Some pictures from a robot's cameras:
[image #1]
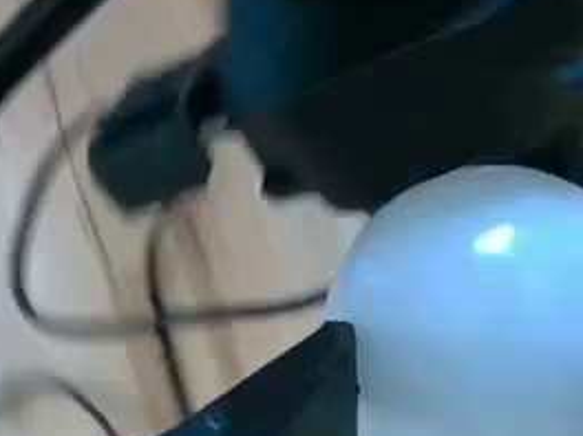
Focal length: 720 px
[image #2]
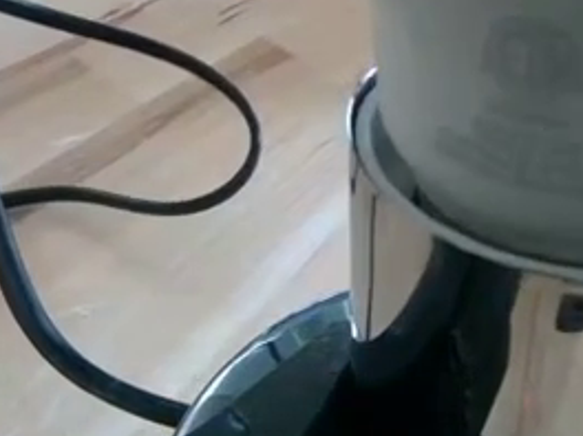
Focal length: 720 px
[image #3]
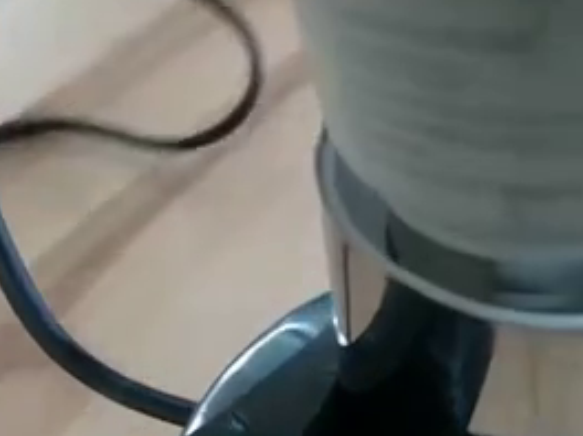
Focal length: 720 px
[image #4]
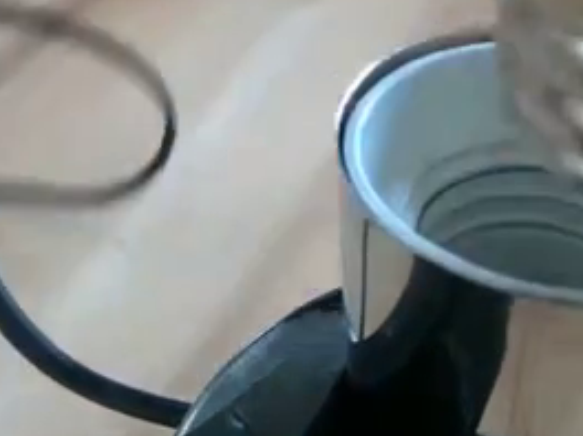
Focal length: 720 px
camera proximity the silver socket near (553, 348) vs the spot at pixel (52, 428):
the silver socket near (553, 348)
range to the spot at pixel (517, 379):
0.06 metres
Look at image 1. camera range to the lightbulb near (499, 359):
0.10 metres
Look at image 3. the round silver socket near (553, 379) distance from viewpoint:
0.06 metres
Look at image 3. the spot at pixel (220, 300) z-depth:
0.20 metres
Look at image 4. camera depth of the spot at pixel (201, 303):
0.22 metres
